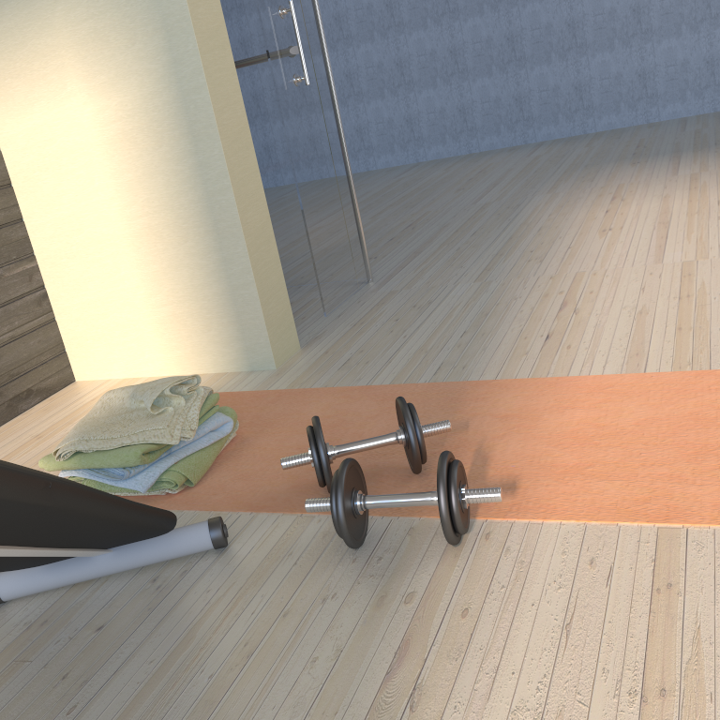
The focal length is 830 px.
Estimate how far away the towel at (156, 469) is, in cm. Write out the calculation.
Edges: (70, 479), (233, 417)
True size ≈ 46.0 cm
Size in pixels = sqrt((233 - 70)^2 + (479 - 417)^2) = 174 px
Distance from the camera = focal length * true size / size in pixels = 830 * 46.0 / 174 = 219.4 cm
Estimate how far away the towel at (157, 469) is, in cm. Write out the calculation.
Edges: (63, 477), (233, 411)
True size ≈ 48.8 cm
Size in pixels = sqrt((233 - 63)^2 + (477 - 411)^2) = 182 px
Distance from the camera = focal length * true size / size in pixels = 830 * 48.8 / 182 = 222.5 cm
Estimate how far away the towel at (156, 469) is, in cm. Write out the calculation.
Edges: (68, 478), (229, 416)
True size ≈ 46.3 cm
Size in pixels = sqrt((229 - 68)^2 + (478 - 416)^2) = 173 px
Distance from the camera = focal length * true size / size in pixels = 830 * 46.3 / 173 = 222.1 cm
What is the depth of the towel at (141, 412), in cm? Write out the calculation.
Edges: (57, 446), (197, 425)
True size ≈ 37.2 cm
Size in pixels = sqrt((197 - 57)^2 + (446 - 425)^2) = 142 px
Distance from the camera = focal length * true size / size in pixels = 830 * 37.2 / 142 = 217.4 cm
